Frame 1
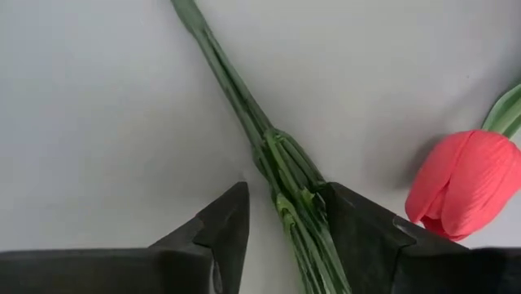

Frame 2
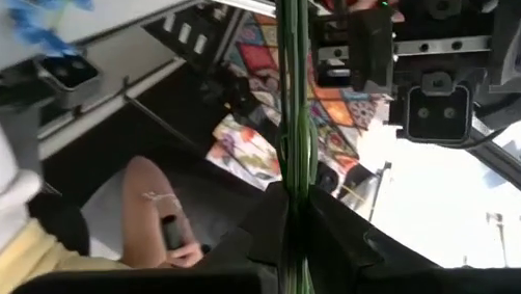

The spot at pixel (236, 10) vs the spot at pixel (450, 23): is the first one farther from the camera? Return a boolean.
true
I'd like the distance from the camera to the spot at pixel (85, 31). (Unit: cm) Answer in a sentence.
The range from the camera to the spot at pixel (85, 31) is 35.4 centimetres.
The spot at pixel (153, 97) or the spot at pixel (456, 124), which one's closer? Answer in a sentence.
Of the two, the spot at pixel (456, 124) and the spot at pixel (153, 97), the one nearest the camera is the spot at pixel (456, 124).
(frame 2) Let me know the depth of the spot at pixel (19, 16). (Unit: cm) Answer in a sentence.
The scene depth at the spot at pixel (19, 16) is 27.3 centimetres.
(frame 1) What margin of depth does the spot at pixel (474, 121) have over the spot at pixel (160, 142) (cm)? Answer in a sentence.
Depth-wise, the spot at pixel (474, 121) exceeds the spot at pixel (160, 142) by 2.7 centimetres.
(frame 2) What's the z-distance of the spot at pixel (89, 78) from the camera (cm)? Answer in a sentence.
From the lens, the spot at pixel (89, 78) is about 32.8 centimetres away.
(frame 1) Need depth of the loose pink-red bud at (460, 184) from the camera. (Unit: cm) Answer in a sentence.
Looking through the camera, the loose pink-red bud at (460, 184) is about 10.1 centimetres away.
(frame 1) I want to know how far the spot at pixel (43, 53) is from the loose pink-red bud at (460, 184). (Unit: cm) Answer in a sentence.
The spot at pixel (43, 53) and the loose pink-red bud at (460, 184) sit about 15.6 centimetres from each other.
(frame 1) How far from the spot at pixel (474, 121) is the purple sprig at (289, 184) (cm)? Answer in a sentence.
The direct distance between the purple sprig at (289, 184) and the spot at pixel (474, 121) works out to 10.0 centimetres.
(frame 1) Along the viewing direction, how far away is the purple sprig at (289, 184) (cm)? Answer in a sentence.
The distance from the camera to the purple sprig at (289, 184) is 10.4 centimetres.
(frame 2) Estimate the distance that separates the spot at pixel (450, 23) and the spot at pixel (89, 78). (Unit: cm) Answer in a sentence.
The estimated distance from the spot at pixel (89, 78) to the spot at pixel (450, 23) is 31.2 centimetres.
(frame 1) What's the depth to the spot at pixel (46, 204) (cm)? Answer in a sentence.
From where the picture was taken, the spot at pixel (46, 204) is about 9.8 centimetres away.
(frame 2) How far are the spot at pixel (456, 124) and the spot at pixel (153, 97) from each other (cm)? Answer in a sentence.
In the real scene, the spot at pixel (456, 124) and the spot at pixel (153, 97) are separated by 261.8 centimetres, point to point.
